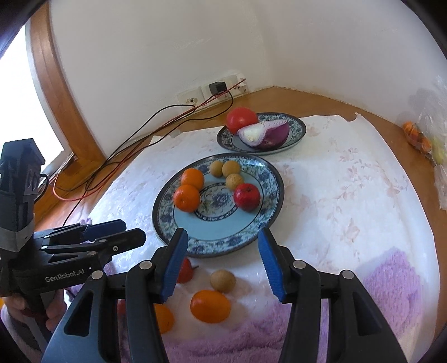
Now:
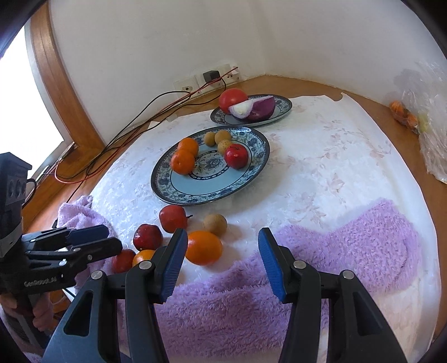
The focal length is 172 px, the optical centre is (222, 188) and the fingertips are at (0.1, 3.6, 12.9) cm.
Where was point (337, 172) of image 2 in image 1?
[354, 217]
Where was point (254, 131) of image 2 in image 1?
[266, 163]
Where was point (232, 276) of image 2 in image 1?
[241, 339]
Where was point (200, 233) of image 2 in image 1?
[206, 293]
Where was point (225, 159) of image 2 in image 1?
[234, 198]
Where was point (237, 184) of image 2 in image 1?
[247, 232]
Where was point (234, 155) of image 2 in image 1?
[245, 197]
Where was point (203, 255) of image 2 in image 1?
[209, 315]
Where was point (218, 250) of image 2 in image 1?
[225, 310]
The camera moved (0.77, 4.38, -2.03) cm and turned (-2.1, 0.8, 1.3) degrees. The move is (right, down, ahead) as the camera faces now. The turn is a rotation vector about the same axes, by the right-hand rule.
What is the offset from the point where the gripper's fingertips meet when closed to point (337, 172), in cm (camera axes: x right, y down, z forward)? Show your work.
In image 1: (354, 217)
Lens distortion: too large to triangulate
Depth: about 17.6 cm
Right of the camera: about 14.1 cm
Down from the camera: about -2.0 cm
From the fingertips = (right, down, depth) - fingertips = (14.1, -2.0, 17.6) - (0.1, 3.6, 12.9) = (14.0, -5.6, 4.7) cm
If I closed now, would that point be between the fingertips? no
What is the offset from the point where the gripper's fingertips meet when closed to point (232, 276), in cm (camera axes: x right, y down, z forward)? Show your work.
In image 1: (241, 339)
Lens distortion: too large to triangulate
Depth: about 11.8 cm
Right of the camera: about 0.8 cm
Down from the camera: about 6.6 cm
From the fingertips = (right, down, depth) - fingertips = (0.8, 6.6, 11.8) - (0.1, 3.6, 12.9) = (0.7, 3.0, -1.1) cm
If I closed now, would that point be between the fingertips? no
